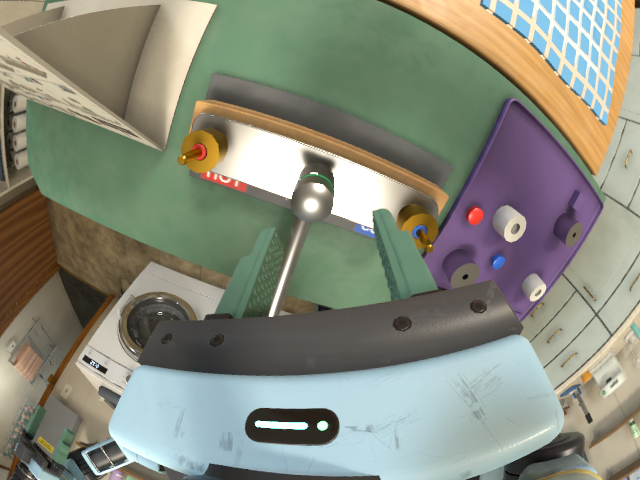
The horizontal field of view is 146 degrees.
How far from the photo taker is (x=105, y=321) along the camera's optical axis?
2.968 feet

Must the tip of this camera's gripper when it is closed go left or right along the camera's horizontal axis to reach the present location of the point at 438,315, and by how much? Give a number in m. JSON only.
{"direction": "right", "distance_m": 0.025}

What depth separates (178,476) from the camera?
257 millimetres

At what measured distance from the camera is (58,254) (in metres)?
1.438

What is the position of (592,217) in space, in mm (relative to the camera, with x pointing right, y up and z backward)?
(528, 44, -279)

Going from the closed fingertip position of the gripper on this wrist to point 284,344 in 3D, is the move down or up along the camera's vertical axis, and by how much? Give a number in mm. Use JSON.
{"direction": "down", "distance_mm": 31}

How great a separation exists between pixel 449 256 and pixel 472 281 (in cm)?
5.1

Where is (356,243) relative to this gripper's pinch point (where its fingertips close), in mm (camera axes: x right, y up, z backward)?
(45, -9, -178)

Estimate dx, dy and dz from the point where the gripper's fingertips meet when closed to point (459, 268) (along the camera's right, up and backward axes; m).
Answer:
(0.182, -0.042, -0.147)

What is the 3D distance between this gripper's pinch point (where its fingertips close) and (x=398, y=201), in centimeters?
11.2

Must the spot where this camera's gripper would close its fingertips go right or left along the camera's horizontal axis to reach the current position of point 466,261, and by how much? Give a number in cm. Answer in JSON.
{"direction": "right", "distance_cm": 19.4}

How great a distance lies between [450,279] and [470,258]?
4.2 centimetres

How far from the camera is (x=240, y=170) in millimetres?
221

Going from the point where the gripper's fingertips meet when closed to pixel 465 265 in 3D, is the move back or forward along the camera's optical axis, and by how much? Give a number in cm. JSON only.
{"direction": "forward", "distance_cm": 14.4}

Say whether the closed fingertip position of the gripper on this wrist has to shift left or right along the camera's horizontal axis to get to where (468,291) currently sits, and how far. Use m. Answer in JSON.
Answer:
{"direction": "right", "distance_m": 0.036}

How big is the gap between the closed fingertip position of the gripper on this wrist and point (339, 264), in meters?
0.201

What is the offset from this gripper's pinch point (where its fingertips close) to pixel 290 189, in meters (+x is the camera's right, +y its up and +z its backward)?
(-0.031, 0.043, -0.078)

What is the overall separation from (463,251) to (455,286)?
51 millimetres

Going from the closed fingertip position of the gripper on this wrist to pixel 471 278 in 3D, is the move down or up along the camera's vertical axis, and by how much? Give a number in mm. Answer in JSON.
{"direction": "down", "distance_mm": 59}

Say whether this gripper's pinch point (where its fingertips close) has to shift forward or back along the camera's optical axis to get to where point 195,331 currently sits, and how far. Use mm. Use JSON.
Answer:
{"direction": "back", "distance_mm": 85}
